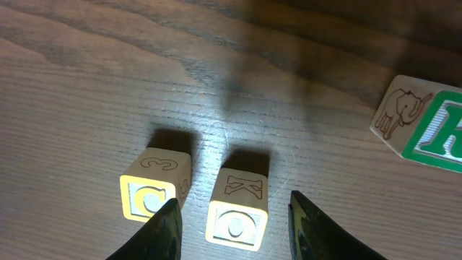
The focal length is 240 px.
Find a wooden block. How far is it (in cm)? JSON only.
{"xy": [416, 123], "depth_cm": 9.0}
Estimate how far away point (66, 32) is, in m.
0.124
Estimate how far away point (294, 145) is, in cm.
13.2
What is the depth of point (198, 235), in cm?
17.0
